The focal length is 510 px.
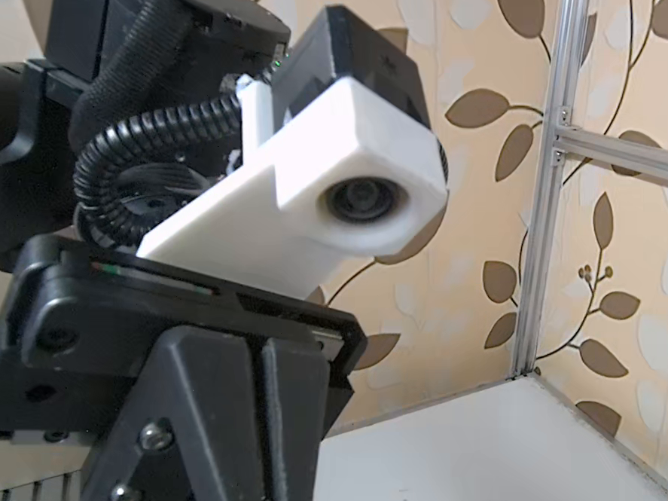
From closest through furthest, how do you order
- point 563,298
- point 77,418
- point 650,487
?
1. point 77,418
2. point 650,487
3. point 563,298

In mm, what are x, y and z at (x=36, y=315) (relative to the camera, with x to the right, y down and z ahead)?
(-66, 15, 140)

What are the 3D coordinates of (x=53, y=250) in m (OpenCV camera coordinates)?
(-0.066, 0.001, 0.150)

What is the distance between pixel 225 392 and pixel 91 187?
0.243 ft

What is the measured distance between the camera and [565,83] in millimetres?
792

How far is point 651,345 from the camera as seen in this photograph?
662mm

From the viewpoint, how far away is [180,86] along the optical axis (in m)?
0.199

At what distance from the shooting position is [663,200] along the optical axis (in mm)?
636

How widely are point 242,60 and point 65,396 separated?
11.4 centimetres

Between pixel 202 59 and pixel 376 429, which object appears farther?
pixel 376 429

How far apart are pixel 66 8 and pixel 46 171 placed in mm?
55

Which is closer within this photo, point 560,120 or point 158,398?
point 158,398

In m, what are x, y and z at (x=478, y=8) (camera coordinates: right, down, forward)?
(0.213, -0.323, 0.739)

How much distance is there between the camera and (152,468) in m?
0.149

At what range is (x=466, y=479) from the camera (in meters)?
0.674

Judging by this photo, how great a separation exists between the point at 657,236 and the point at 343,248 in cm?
68.3

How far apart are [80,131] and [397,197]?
0.420 feet

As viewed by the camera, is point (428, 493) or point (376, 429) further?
point (376, 429)

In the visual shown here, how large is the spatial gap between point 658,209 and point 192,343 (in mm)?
708

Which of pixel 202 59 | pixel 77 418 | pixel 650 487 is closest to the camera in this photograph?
pixel 77 418

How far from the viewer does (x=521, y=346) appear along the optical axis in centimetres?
93.6

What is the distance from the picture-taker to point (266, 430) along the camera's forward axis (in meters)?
0.142

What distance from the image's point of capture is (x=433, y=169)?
0.124 m
